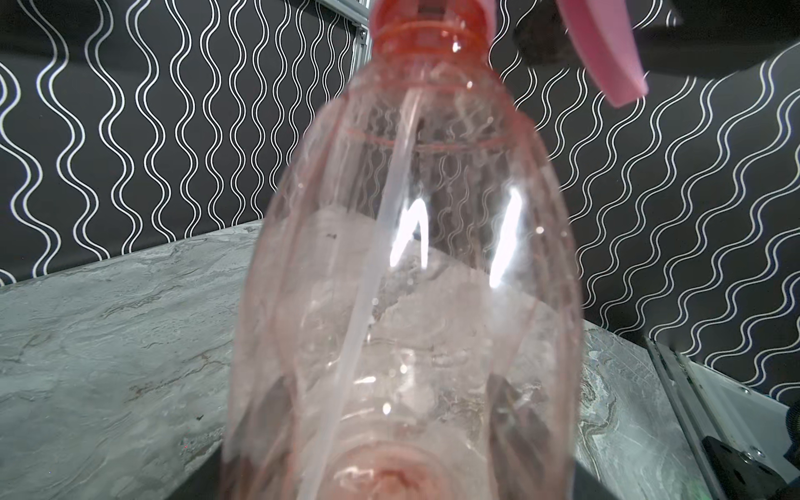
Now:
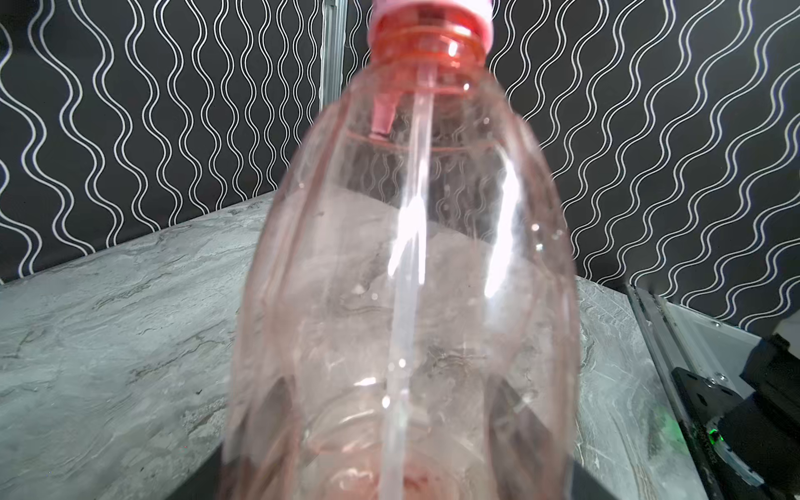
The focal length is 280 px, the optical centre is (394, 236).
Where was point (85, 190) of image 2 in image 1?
[110, 196]
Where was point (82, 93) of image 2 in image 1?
[124, 105]
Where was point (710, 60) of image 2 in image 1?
[732, 119]
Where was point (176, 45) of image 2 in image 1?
[217, 68]
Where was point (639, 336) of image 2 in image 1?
[663, 397]
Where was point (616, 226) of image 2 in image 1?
[634, 276]
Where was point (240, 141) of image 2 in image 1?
[263, 162]
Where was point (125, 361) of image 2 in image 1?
[127, 375]
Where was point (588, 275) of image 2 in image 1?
[604, 324]
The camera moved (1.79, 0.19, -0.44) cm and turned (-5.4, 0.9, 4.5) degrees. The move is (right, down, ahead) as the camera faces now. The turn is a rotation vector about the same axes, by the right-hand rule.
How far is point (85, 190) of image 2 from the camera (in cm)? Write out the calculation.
Same point in image 1: (110, 196)
Lens distortion: small
Corrected for the turn = (110, 196) rotated by (5.4, -0.9, -4.5) degrees = (93, 191)
Shift in x = 93 − 85 = 8 px, too small to triangulate
Estimated depth ≈ 34.2 cm
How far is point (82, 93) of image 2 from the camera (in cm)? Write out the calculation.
Same point in image 1: (124, 105)
Lens distortion: small, but non-square pixels can throw off triangulation
Estimated depth ≈ 31.5 cm
